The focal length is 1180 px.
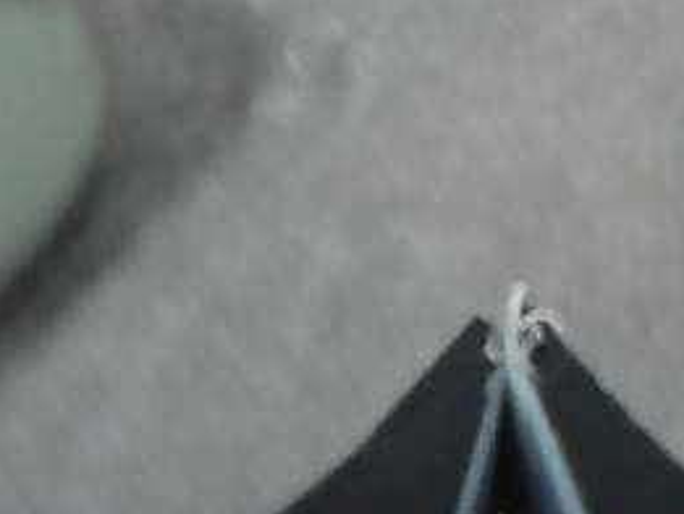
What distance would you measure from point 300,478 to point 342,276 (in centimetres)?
7.4

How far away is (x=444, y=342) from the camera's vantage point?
1.070 feet

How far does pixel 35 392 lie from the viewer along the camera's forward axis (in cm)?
35.6

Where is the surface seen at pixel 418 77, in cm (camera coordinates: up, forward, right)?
(6.7, 43.8, 2.8)

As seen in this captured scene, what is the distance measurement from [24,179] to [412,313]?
0.396 feet

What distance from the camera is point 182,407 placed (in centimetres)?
33.5

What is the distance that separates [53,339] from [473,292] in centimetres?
12.6

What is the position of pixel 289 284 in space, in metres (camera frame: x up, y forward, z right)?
(-0.008, 0.363, -0.015)

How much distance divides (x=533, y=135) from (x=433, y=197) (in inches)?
1.68

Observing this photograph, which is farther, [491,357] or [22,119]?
[22,119]

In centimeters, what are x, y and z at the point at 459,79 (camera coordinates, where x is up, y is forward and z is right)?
(6.4, 42.8, 4.2)

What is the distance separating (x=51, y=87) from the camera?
1.225 feet

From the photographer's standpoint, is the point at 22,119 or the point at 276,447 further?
the point at 22,119

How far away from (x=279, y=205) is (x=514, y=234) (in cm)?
8.4

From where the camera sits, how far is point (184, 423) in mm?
329

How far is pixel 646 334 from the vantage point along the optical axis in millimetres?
307

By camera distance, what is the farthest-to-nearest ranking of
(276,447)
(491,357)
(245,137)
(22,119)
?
(245,137) > (22,119) > (276,447) > (491,357)

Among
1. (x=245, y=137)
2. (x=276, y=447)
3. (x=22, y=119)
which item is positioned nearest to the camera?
(x=276, y=447)

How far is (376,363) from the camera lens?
1.073 feet

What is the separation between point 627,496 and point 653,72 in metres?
0.331

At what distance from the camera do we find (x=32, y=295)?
391 millimetres

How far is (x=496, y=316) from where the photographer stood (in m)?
0.326
